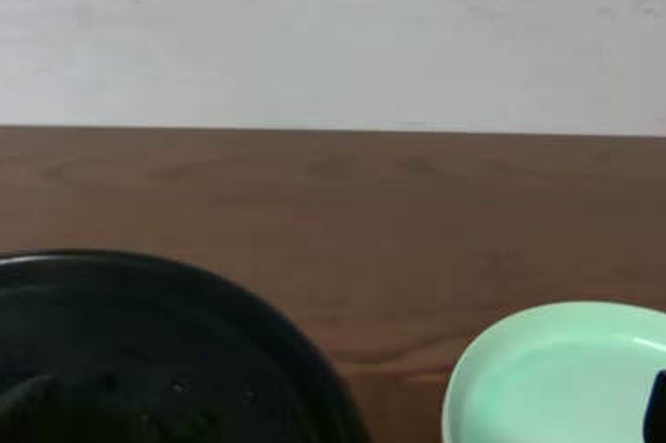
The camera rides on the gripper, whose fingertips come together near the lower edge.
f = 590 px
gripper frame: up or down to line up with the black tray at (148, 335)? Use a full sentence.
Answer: For pointing at the black tray at (148, 335), the required vertical shift in gripper coordinates is down.
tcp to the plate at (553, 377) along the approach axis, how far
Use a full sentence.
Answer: The along-axis distance from the fingertips to the plate at (553, 377) works out to 0.179 metres.
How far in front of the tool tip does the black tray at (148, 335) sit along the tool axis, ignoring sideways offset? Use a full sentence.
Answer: The forward offset of the black tray from the gripper's fingertips along the gripper's axis is 0.204 metres.
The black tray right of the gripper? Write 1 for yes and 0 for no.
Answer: 0
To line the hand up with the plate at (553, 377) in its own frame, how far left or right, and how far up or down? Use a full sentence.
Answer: The sideways and vertical offset from the gripper's axis to the plate at (553, 377) is 0.112 metres to the right and 0.143 metres down.
